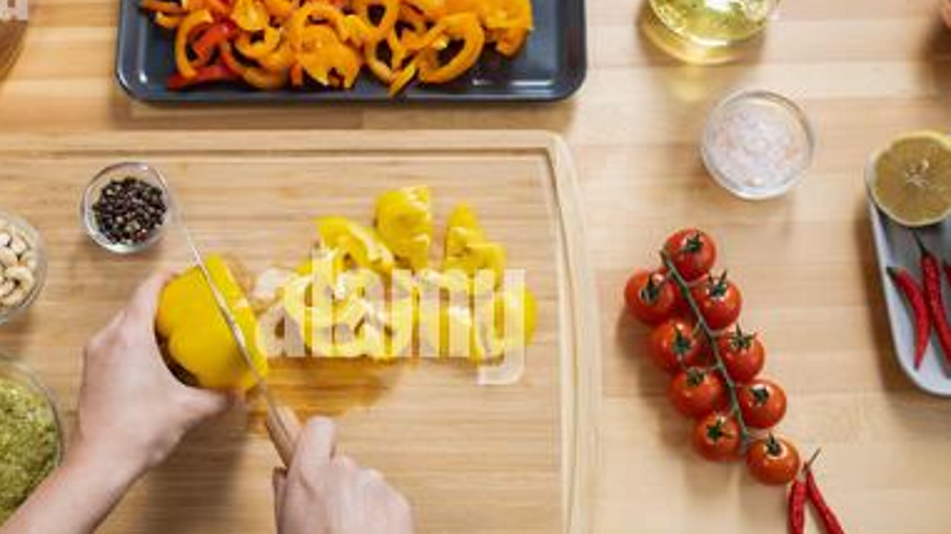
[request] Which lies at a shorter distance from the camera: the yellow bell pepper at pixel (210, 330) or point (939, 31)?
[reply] Pretty sure it's the yellow bell pepper at pixel (210, 330).
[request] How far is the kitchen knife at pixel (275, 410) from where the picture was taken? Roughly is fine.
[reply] Approximately 101cm.
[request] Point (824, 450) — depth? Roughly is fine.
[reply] Roughly 108cm.
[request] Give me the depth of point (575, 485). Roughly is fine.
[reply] Around 106cm.
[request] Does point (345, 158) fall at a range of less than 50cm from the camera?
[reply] No.
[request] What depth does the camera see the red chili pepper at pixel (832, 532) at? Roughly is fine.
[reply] About 106cm.
